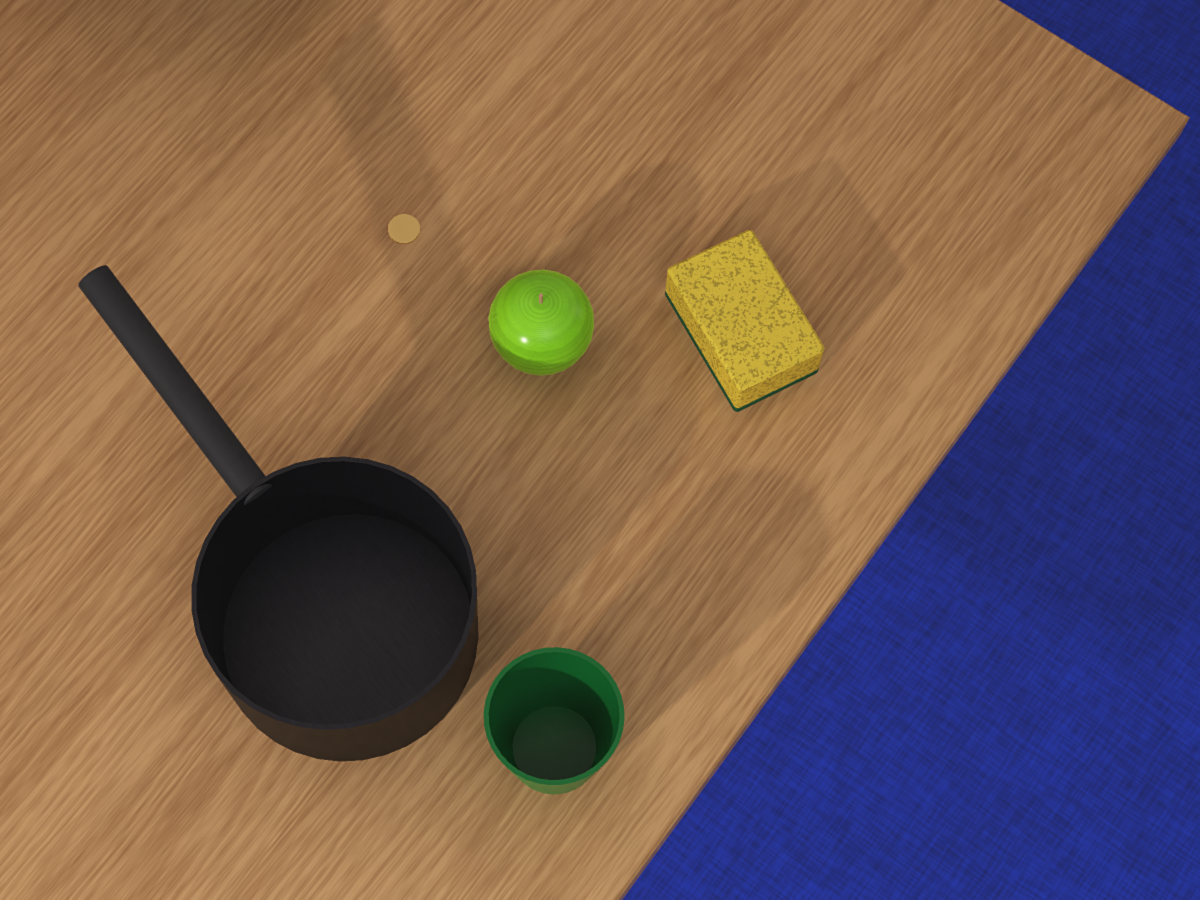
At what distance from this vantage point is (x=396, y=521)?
1.373 m

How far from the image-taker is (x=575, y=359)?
4.553 ft

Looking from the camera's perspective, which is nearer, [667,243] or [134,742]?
[134,742]

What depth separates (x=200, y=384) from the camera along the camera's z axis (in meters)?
1.411

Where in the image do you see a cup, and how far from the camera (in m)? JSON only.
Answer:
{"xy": [554, 718], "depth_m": 1.330}

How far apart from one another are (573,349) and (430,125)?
0.220 meters

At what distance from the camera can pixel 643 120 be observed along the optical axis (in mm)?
1489

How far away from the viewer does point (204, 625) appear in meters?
1.276

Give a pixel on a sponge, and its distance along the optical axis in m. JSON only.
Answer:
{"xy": [743, 320], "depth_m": 1.391}

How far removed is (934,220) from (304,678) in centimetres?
53.1

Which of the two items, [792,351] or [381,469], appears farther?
[792,351]

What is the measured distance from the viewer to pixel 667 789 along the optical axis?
1.319 metres

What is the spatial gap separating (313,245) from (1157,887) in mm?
1121

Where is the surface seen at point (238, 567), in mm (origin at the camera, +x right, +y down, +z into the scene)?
(-230, 75, 1346)

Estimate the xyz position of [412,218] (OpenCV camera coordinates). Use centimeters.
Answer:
(-12.9, -15.9, 145.6)

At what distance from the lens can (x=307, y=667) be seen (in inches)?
52.70

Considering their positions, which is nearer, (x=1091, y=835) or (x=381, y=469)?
(x=381, y=469)

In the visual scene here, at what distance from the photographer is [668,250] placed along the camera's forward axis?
1453 millimetres

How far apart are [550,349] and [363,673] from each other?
9.41 inches
